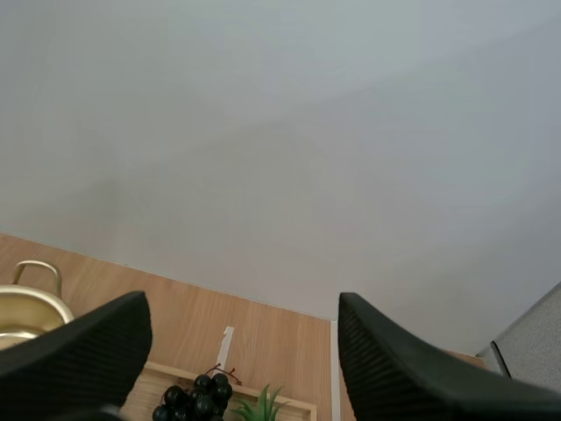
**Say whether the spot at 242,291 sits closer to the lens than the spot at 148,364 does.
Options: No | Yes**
No

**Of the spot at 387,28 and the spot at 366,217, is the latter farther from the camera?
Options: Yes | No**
Yes

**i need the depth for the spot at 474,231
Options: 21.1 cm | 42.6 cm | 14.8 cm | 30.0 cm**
42.6 cm

